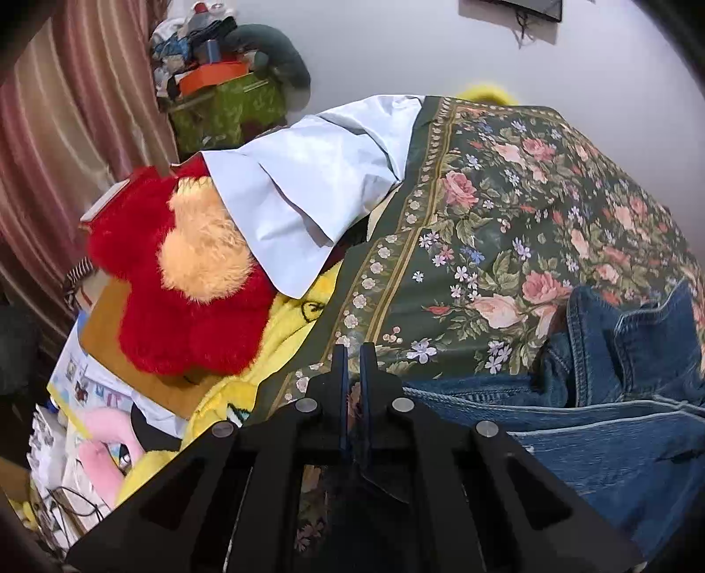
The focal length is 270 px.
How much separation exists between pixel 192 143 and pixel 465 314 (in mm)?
1386

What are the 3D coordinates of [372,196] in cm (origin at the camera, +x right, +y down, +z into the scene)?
(2.3, -10.7, 32.1)

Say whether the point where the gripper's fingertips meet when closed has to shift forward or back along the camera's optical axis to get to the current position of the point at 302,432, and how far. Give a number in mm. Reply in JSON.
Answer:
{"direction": "back", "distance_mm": 57}

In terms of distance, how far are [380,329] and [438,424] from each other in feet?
0.439

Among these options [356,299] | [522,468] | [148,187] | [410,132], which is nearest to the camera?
[522,468]

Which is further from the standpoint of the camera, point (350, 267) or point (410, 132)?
point (410, 132)

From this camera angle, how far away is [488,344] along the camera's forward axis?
0.567ft

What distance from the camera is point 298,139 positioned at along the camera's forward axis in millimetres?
333

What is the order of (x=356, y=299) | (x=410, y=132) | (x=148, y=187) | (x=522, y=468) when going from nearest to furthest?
(x=522, y=468) < (x=356, y=299) < (x=148, y=187) < (x=410, y=132)

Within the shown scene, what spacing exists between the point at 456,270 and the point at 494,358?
9.4 cm

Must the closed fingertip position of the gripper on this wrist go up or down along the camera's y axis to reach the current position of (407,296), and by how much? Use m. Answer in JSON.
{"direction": "up", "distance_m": 0.024}

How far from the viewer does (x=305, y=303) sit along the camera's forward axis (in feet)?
0.853

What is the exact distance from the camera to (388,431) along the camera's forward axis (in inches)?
2.91

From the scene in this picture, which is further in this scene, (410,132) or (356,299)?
(410,132)

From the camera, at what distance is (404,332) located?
19.8cm

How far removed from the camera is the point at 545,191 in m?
0.292

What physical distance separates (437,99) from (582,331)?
485mm

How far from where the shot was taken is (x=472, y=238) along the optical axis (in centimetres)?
25.7

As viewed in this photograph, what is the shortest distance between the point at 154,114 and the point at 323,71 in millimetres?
855

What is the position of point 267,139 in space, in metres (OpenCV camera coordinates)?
(-0.119, -0.200, 0.324)

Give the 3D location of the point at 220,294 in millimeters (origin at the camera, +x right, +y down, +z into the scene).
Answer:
(-124, 10, 231)

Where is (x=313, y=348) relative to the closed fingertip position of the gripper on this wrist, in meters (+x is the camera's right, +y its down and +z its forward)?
(-0.030, 0.015, 0.072)

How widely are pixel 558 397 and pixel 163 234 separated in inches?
14.78

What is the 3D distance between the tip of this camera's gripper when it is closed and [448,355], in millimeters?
78

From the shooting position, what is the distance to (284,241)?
0.276m

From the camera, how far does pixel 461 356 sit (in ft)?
0.563
